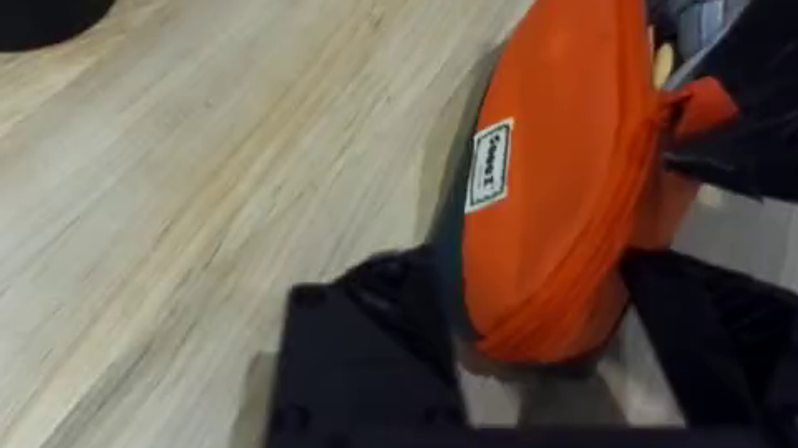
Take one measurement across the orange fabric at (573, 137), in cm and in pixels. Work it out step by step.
Physical size ≈ 8.7 cm
Endpoints: (486, 98), (694, 192)
Apparent size = √((694 - 486)² + (192 - 98)²) = 228 px
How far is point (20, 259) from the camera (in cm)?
21.5
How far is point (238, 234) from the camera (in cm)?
23.9
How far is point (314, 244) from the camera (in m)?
0.245
